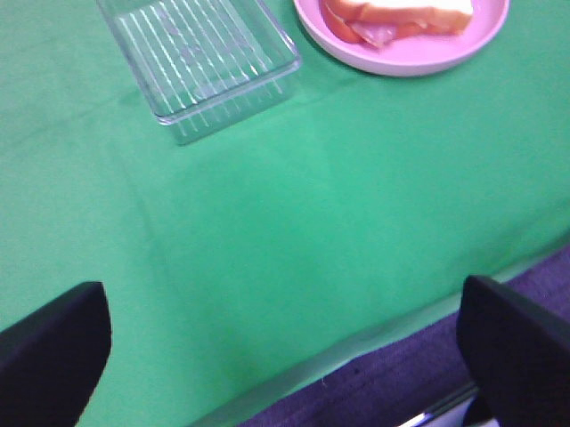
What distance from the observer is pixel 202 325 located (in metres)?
0.332

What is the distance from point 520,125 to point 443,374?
72.9 cm

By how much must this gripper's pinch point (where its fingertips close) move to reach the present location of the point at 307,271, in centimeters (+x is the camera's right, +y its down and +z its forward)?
(1.9, 3.0, 22.6)

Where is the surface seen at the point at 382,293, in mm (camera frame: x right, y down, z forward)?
(77, 77, 340)

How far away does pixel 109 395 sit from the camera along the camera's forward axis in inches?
12.34

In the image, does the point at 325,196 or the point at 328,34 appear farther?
the point at 328,34

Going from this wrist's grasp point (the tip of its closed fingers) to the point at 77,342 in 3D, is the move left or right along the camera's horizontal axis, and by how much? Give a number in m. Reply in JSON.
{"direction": "left", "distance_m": 0.048}

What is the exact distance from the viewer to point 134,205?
37.4 centimetres

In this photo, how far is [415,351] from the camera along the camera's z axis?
3.211 ft

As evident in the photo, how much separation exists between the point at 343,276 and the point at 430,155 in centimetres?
13.6

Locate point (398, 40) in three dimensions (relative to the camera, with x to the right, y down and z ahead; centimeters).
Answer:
(11.3, -15.1, 43.4)

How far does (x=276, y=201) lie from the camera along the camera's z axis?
14.67 inches

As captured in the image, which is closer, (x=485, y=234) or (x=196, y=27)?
(x=485, y=234)

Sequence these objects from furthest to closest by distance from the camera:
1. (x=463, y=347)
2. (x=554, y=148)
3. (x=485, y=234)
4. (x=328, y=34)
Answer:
1. (x=328, y=34)
2. (x=554, y=148)
3. (x=485, y=234)
4. (x=463, y=347)

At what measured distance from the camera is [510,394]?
97 mm

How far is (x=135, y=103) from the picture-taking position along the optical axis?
416 millimetres

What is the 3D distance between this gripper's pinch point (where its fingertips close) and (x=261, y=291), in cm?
22.6

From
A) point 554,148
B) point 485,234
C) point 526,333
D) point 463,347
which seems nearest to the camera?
point 526,333

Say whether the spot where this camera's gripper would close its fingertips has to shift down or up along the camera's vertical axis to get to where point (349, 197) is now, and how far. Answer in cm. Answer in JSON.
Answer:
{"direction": "up", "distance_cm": 2.9}

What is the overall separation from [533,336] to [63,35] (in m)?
0.494

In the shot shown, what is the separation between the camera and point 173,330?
331 millimetres

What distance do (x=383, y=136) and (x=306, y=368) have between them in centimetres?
20.7

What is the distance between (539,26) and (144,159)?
0.408 m

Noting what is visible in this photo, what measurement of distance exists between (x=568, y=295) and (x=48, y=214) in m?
1.076

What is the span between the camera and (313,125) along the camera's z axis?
15.85 inches

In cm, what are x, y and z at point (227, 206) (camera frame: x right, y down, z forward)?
(-4.7, 1.1, 37.2)

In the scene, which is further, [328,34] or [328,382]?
[328,382]
